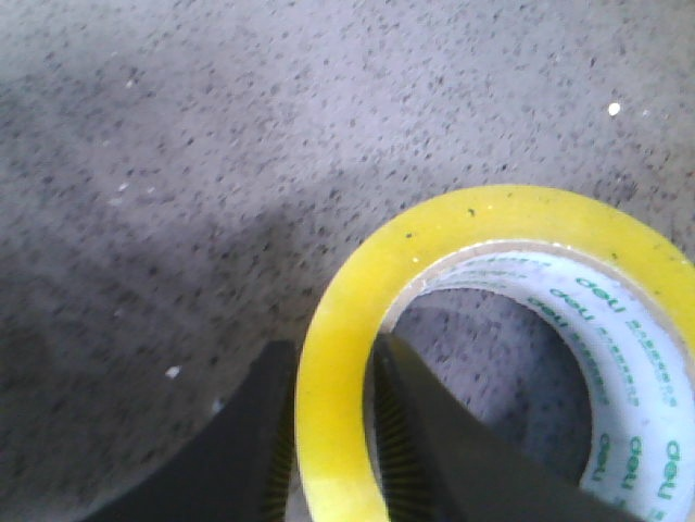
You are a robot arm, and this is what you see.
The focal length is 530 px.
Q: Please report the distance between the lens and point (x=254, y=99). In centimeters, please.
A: 19.3 cm, roughly.
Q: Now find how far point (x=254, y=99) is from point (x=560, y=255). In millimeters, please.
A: I get 122 mm.
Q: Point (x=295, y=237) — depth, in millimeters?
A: 181 mm or so.
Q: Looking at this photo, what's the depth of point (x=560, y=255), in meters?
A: It's roughly 0.121 m from the lens.
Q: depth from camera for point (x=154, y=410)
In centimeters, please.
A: Approximately 16.3 cm.
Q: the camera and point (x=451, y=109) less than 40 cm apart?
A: yes
